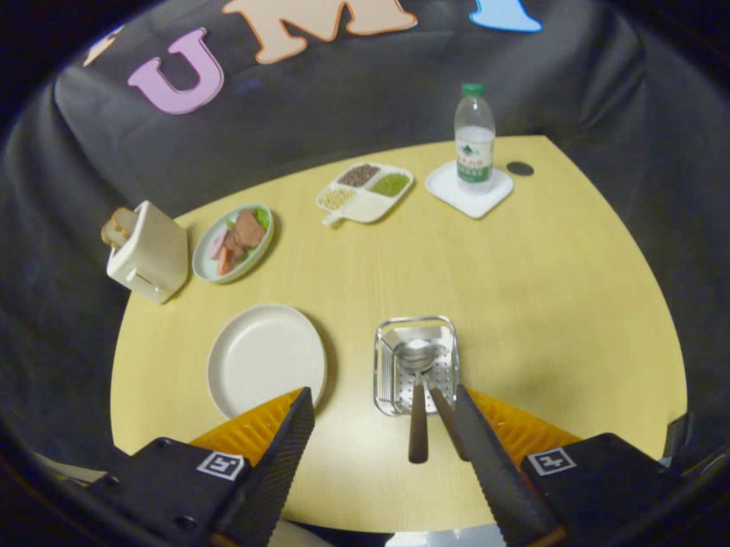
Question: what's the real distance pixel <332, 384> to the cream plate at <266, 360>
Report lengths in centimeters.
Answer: 11.0 centimeters

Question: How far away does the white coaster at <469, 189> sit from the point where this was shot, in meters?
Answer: 0.439 meters

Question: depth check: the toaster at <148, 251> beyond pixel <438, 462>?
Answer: yes

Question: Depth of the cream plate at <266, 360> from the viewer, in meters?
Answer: 0.370 meters

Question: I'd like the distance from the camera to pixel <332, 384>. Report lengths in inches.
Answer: 13.0 inches

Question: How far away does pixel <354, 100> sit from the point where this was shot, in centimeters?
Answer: 54.8 centimeters

